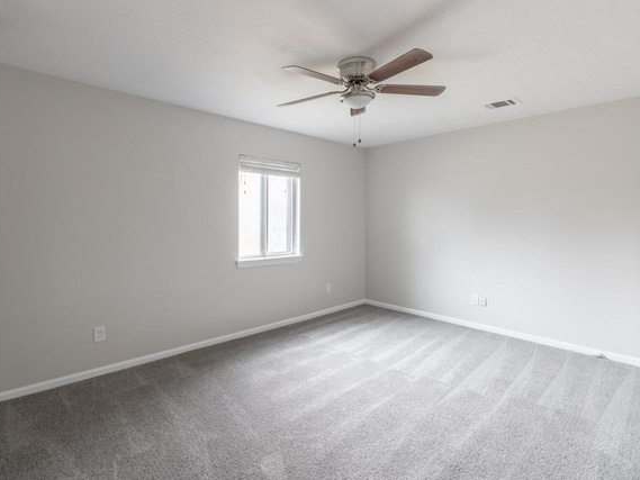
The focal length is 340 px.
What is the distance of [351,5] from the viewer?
5.77 feet

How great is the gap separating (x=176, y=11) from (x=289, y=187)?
2611mm

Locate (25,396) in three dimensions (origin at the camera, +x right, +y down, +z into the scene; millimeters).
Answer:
(-2149, 1139, 2410)

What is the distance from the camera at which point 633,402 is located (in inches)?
99.3

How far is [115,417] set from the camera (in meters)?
2.20

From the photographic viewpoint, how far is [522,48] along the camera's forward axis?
2242mm

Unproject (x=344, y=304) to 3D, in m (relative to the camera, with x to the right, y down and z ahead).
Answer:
(0.35, 0.93, 4.98)

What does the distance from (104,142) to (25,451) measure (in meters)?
2.19

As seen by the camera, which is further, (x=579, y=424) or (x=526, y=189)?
(x=526, y=189)

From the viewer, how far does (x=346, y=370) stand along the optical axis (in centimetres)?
297

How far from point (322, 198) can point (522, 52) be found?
8.96 ft

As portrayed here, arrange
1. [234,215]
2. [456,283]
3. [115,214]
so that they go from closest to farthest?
[115,214]
[234,215]
[456,283]

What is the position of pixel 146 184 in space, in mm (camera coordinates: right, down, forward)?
(-1554, -493, 3004)

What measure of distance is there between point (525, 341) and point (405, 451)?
2.48m

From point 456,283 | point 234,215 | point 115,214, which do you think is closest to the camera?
point 115,214

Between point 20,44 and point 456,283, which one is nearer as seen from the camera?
point 20,44

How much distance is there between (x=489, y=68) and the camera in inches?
98.9

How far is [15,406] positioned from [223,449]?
1592 millimetres

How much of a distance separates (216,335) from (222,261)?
0.78 m

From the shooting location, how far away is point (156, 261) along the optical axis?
309cm

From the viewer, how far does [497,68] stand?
8.25 feet

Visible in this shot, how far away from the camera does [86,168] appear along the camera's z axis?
2.67m
